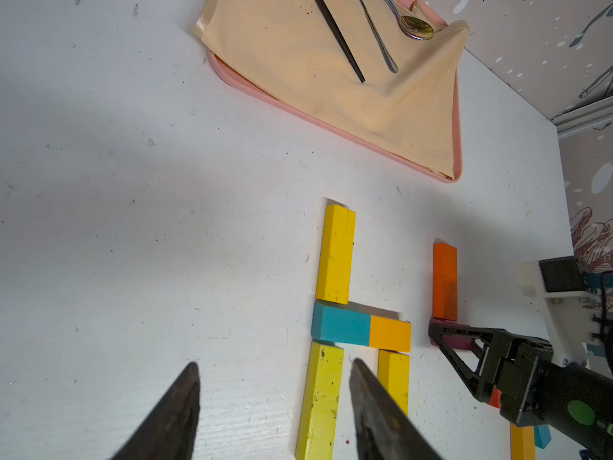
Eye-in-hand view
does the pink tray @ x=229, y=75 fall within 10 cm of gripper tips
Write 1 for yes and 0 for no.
0

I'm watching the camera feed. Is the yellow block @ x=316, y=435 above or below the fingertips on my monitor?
below

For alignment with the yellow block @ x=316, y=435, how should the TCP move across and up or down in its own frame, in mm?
37 mm to the right, then 157 mm down

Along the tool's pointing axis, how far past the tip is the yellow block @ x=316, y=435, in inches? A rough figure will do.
2 in

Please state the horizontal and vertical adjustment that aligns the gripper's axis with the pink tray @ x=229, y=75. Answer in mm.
39 mm to the left, then 96 mm up

